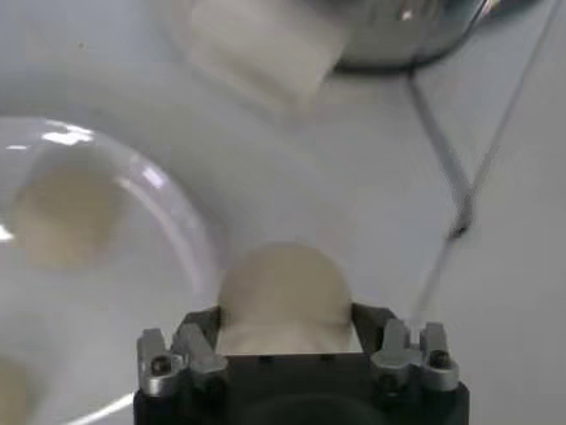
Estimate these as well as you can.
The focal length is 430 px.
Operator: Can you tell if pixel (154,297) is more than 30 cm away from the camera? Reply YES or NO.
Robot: YES
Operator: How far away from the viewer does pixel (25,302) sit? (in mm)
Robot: 377 mm
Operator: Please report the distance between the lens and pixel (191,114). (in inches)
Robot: 17.1 in
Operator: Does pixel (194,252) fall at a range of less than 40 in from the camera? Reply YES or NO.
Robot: YES
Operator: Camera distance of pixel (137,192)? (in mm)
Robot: 397 mm
